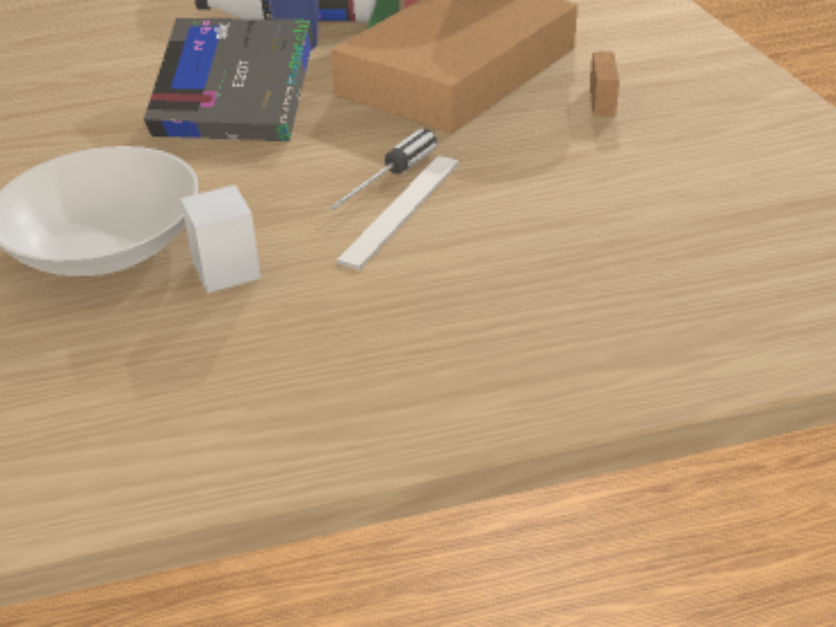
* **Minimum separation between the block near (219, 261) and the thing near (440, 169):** 55 mm
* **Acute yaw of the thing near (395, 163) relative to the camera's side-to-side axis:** 54 degrees
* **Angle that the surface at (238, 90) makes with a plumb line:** 68 degrees
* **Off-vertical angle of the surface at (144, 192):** 52 degrees
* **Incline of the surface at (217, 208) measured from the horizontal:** 1 degree
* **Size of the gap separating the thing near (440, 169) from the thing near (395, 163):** 7 mm
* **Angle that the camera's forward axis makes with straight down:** 51 degrees
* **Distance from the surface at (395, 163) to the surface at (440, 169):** 37 mm
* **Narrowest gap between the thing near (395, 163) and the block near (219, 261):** 72 mm
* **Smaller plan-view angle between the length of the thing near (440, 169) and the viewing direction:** 29 degrees
